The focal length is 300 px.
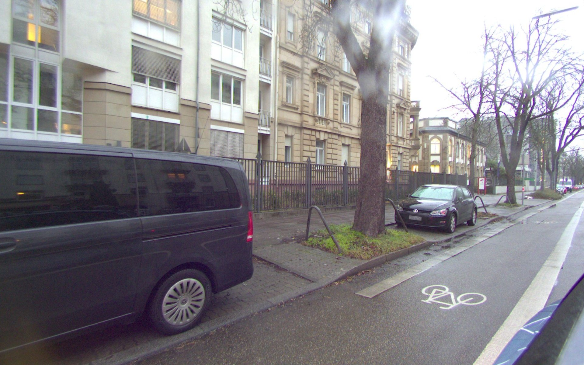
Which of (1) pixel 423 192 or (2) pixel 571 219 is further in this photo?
(2) pixel 571 219

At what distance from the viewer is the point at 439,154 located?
4014cm

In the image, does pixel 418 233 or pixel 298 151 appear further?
pixel 298 151

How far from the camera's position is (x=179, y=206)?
3.11 meters

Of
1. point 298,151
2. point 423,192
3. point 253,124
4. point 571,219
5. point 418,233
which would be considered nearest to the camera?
point 418,233

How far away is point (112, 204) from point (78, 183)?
309 mm

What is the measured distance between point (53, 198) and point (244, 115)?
592 inches

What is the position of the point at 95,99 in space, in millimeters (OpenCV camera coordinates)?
(-7750, -3072, 12117)

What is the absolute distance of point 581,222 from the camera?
11.6 m

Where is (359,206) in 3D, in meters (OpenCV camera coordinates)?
(1.75, 0.65, 7.35)

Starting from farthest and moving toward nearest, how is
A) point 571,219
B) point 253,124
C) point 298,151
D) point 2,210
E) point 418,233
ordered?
point 298,151 > point 253,124 > point 571,219 > point 418,233 > point 2,210

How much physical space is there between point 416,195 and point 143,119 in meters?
11.6

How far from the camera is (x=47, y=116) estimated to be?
45.3 ft

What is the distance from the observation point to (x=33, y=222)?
7.42 ft

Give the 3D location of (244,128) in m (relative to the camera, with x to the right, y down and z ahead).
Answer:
(-2.45, -2.72, 16.88)

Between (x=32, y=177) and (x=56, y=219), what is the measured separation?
345 millimetres

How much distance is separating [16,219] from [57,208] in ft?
0.82

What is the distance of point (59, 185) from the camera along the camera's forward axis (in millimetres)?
2399

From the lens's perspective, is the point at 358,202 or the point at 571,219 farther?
the point at 571,219

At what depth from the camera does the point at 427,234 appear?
28.5 feet

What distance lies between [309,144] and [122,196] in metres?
18.2

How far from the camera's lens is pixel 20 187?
2.25 meters

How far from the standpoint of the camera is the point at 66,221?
241 cm
